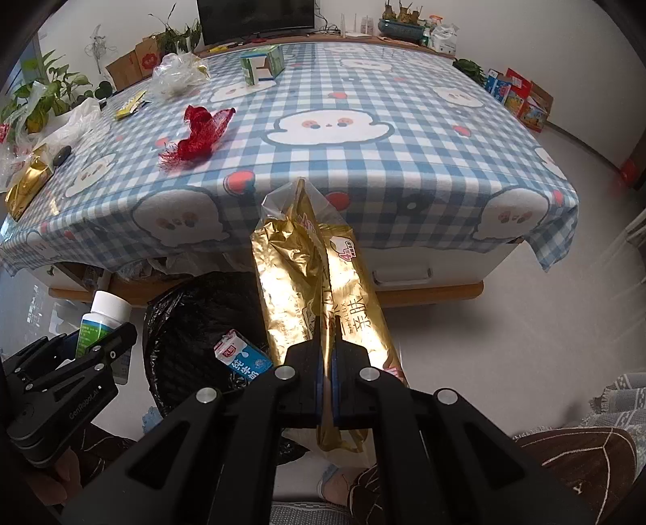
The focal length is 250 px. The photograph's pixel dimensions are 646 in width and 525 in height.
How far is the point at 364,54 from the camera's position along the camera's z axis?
407 mm

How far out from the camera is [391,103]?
25.6 cm

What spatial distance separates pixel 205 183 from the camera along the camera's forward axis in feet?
0.58

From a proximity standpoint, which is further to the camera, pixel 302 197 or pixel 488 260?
pixel 488 260

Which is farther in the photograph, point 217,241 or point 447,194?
point 217,241

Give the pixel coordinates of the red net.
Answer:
(200, 135)

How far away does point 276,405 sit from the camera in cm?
6.4

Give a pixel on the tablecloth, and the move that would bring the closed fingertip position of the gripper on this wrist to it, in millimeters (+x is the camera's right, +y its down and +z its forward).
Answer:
(363, 133), offset (32, -159, 84)

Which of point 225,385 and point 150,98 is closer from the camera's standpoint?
point 150,98

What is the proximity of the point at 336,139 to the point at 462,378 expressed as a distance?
609mm

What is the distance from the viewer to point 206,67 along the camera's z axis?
312mm

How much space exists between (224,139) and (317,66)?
266 mm

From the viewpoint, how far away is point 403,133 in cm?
21.7

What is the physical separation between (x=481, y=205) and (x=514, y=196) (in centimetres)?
4.2

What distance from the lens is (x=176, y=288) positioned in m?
0.33

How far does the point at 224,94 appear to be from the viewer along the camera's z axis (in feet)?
0.92

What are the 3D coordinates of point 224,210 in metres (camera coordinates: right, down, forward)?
(-0.089, -0.045, 0.196)

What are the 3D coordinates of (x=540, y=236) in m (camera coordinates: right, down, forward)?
(0.299, -0.038, 0.258)

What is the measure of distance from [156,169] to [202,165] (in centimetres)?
6.3
